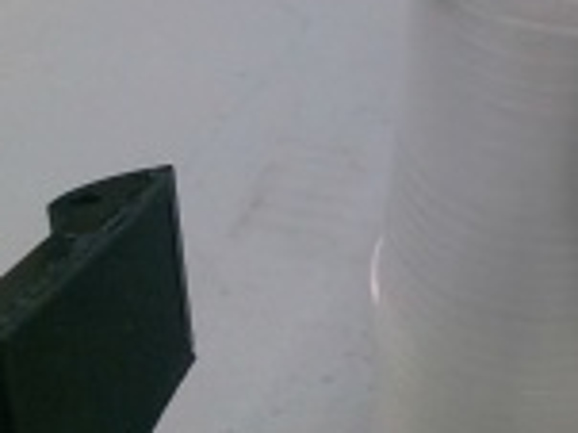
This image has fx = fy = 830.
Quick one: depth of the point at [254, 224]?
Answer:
355 millimeters
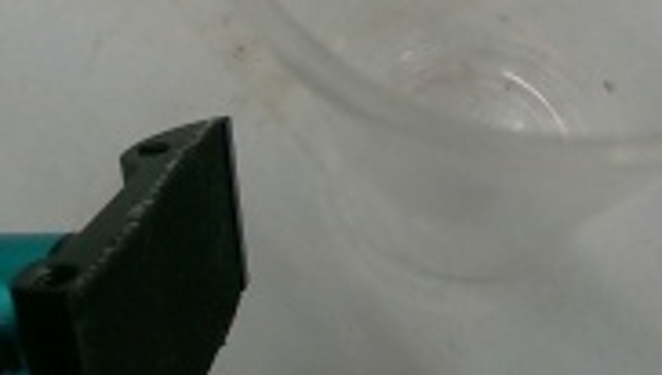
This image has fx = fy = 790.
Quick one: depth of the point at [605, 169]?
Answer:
153 millimeters
